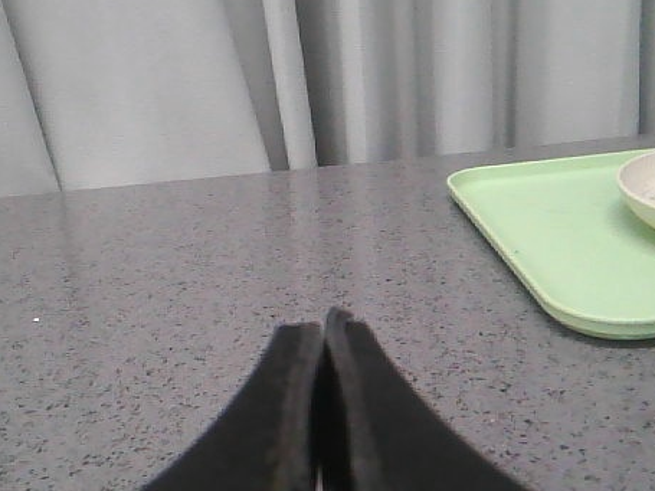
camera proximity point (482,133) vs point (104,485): point (104,485)
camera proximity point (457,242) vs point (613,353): point (613,353)
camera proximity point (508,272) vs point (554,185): point (508,272)
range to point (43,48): 0.597 m
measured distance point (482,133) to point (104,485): 0.498 m
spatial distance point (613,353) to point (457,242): 0.151 m
